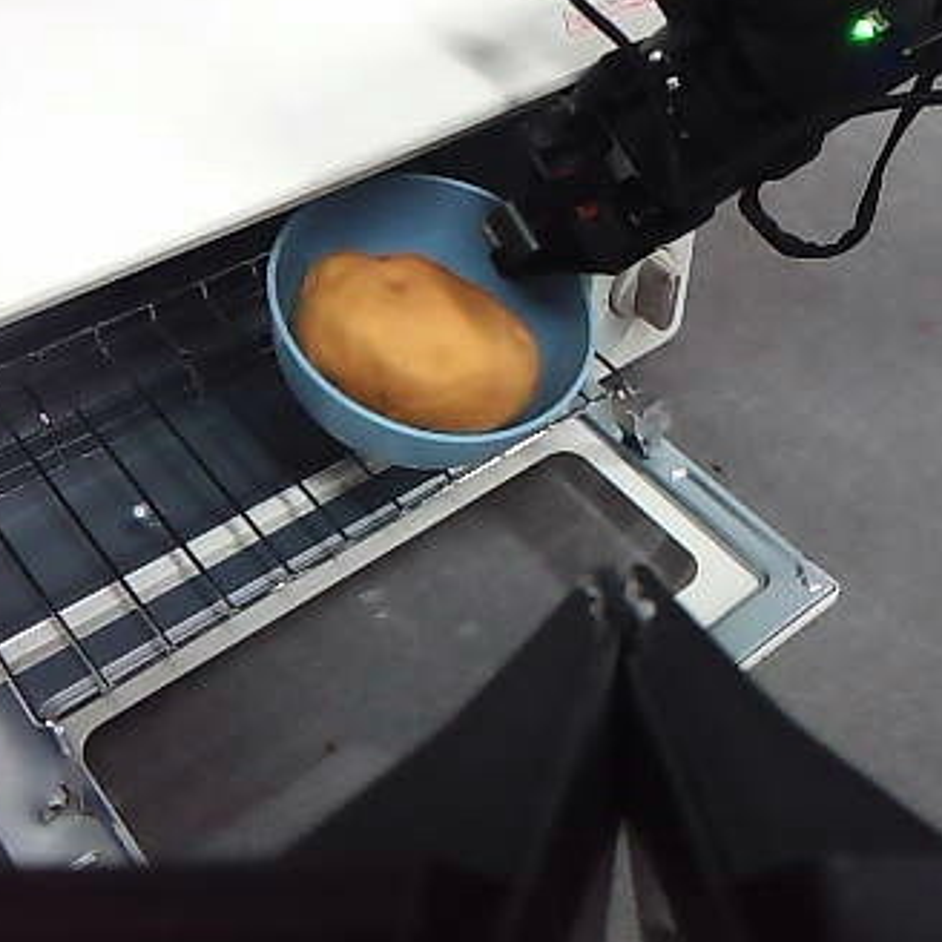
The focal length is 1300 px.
To get to the bowl located at (400, 446), what vertical direction in the photo does the oven located at (113, 33) need to move in? Answer in JSON.

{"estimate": "down"}

Image-space vertical direction of the potato located at (420, 343) relative to the oven located at (113, 33): up or down? Answer in JSON.

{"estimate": "down"}

Based on the image, should the gripper go left or right to approach the oven located at (113, 33)? Answer in JSON.

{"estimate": "left"}

